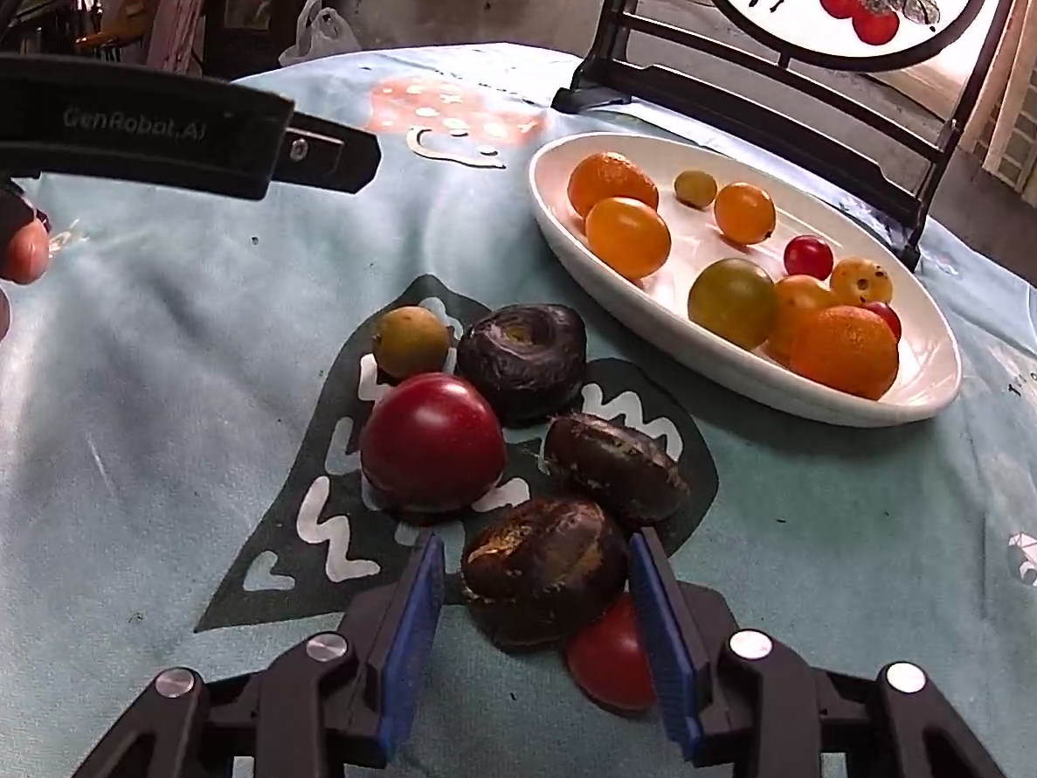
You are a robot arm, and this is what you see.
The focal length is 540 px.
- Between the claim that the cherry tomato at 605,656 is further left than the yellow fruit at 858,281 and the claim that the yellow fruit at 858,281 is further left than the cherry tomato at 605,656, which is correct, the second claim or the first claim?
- the first claim
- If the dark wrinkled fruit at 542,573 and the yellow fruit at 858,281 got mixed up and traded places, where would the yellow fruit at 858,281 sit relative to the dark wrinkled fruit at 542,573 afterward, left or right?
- left
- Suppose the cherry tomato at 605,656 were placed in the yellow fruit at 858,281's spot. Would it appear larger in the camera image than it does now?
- no
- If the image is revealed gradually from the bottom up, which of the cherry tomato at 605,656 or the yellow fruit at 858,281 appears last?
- the yellow fruit
